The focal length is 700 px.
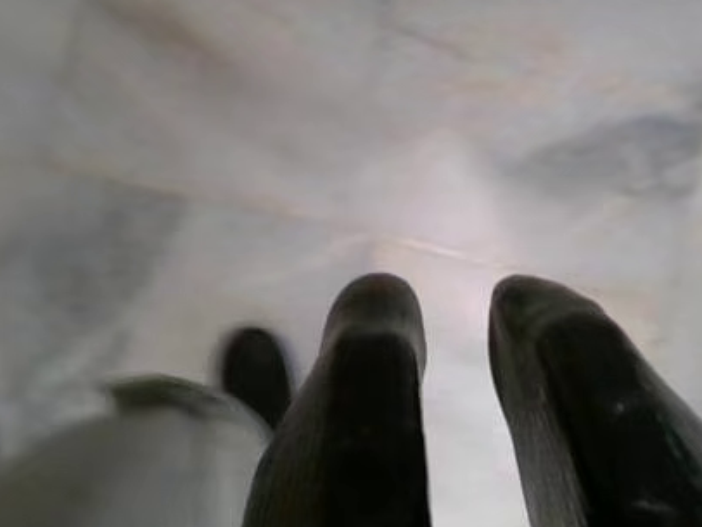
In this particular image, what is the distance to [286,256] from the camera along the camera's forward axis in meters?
0.639

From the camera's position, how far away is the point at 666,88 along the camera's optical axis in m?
0.636

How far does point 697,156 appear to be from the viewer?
0.635 meters

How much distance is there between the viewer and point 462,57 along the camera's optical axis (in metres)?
0.638

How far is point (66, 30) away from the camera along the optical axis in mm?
636

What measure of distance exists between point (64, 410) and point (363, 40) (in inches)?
17.03

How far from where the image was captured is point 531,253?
2.087 ft

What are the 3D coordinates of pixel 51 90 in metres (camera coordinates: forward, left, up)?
(0.634, 0.269, 0.156)

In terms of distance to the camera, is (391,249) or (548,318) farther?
(391,249)

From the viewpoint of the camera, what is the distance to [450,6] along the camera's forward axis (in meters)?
0.638

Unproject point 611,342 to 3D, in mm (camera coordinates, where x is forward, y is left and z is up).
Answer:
(70, -27, -8)

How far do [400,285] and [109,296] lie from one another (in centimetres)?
59.1

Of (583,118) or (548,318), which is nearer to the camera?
(548,318)

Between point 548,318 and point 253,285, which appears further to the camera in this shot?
point 253,285

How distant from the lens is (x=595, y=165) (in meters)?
0.636

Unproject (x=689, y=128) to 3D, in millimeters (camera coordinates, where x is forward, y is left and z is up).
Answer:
(636, -317, 127)

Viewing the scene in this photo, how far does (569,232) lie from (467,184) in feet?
0.344

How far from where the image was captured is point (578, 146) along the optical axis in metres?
0.636

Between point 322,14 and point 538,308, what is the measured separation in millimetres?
608

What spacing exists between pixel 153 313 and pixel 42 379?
11.5cm

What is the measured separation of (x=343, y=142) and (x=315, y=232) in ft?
0.283
